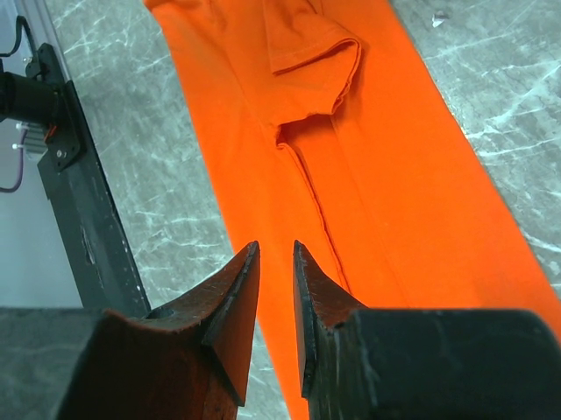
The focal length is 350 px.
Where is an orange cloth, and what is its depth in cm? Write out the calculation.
Location: (336, 149)
Edges: (222, 214), (460, 130)
Apparent size = √((460 − 222)² + (214 − 130)²) = 252 px
Real size ≈ 23.4 cm
Depth = focal length × real size / apparent size = 350 × 23.4 / 252 = 32.5 cm
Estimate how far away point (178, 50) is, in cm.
39.3
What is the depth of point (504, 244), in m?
0.243
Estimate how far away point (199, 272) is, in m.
0.384
